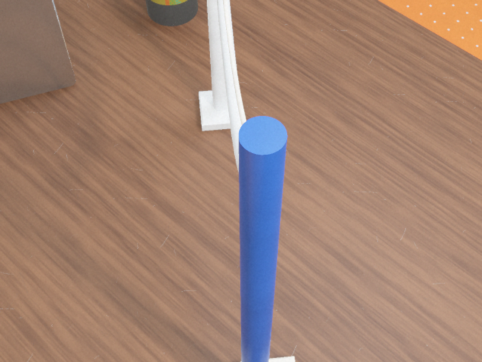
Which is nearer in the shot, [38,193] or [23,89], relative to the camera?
[38,193]

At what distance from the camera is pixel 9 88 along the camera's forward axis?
911 millimetres

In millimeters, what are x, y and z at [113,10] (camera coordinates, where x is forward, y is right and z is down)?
(1035, -190, -254)

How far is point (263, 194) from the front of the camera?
369 millimetres

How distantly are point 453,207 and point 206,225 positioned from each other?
298mm

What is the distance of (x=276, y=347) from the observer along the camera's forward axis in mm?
742

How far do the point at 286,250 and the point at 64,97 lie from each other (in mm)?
374

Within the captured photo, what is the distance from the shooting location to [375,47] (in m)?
0.990

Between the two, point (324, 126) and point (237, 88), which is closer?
point (237, 88)

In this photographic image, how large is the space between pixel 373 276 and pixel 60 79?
0.481 m

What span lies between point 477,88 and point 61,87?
56.4cm

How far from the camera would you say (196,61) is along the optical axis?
97.6cm

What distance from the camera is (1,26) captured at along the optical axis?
2.656 ft

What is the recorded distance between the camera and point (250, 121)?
1.151 feet

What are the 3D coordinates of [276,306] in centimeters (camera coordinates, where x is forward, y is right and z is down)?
(76.8, 3.9, 13.8)

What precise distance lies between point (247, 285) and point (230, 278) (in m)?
0.325

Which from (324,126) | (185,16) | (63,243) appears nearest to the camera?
(63,243)

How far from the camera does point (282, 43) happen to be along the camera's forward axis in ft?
3.264

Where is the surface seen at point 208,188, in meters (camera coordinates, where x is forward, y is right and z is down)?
(0.856, -0.039, 0.010)

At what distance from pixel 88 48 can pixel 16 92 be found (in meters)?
0.127

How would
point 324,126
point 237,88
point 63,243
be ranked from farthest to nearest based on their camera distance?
point 324,126 → point 63,243 → point 237,88

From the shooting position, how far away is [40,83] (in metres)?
0.922

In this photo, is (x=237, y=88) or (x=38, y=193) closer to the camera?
(x=237, y=88)
